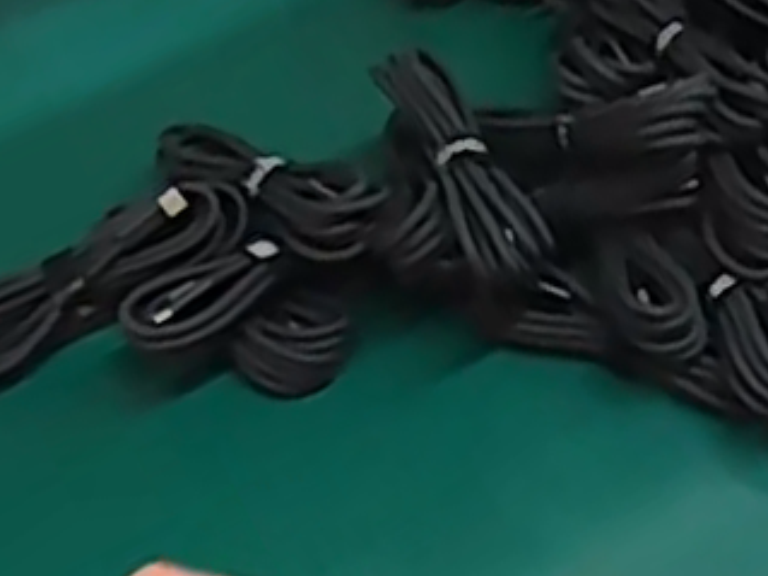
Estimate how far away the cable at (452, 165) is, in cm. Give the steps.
Opposite edges: (372, 68), (519, 279)
Actual span ≈ 9.1 cm
Span in pixels = √((519 - 372)² + (279 - 68)²) = 257 px
Focal length ≈ 1430 px
Depth = focal length · actual span / span in pixels = 1430 · 9.1 / 257 = 50.6 cm
